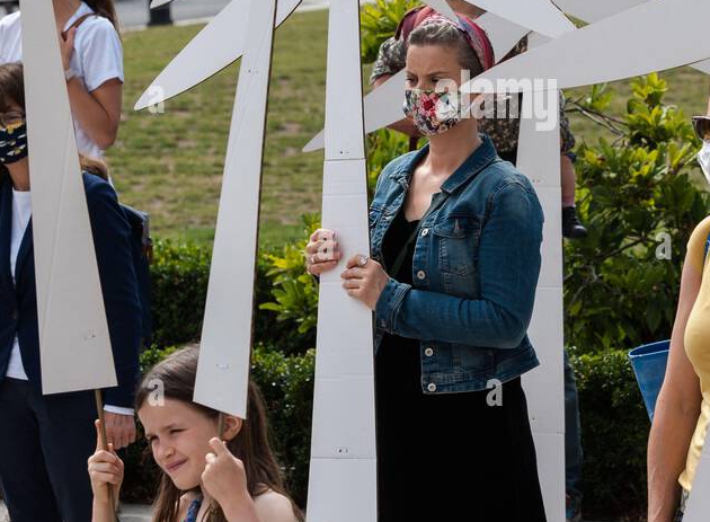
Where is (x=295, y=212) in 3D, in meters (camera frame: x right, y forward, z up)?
(-0.34, 10.81, 0.28)

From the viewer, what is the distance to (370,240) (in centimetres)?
395

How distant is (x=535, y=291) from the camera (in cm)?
416

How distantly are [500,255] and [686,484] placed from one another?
0.62 metres

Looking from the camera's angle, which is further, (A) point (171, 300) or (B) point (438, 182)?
(A) point (171, 300)

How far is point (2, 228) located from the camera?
15.7ft

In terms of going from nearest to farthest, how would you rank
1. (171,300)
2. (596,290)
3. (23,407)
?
(23,407)
(596,290)
(171,300)

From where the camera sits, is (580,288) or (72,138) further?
(580,288)

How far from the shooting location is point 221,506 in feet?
12.2

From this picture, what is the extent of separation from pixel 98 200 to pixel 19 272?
26 centimetres

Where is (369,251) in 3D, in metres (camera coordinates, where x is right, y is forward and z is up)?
(0.03, 3.80, 0.02)

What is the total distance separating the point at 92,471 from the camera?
12.8 feet

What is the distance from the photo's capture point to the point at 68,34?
211 inches

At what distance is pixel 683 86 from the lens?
48.3 ft

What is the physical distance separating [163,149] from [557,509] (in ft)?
28.6

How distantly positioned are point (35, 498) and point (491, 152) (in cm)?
161

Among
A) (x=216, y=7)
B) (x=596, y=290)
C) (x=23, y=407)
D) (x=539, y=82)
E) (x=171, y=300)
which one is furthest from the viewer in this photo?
(x=216, y=7)

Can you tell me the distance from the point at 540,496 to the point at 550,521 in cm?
21

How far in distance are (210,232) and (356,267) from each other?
659 centimetres

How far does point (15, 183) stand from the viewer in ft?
15.7

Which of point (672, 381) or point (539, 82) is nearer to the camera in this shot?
point (539, 82)

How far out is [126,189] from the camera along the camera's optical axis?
38.1ft

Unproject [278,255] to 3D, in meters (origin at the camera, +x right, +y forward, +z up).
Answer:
(-0.30, 7.49, 0.02)
